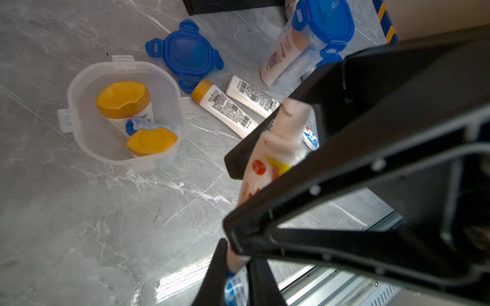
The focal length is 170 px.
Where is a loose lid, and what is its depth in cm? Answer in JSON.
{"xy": [185, 53], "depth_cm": 29.2}
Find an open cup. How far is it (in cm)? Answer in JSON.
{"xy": [72, 106], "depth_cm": 12.3}
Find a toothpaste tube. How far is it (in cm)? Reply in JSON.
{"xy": [265, 164], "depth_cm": 7.3}
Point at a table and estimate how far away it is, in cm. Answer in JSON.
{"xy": [93, 225], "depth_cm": 21.8}
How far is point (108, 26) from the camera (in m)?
0.265
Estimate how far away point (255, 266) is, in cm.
7.3
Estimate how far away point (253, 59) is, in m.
0.352
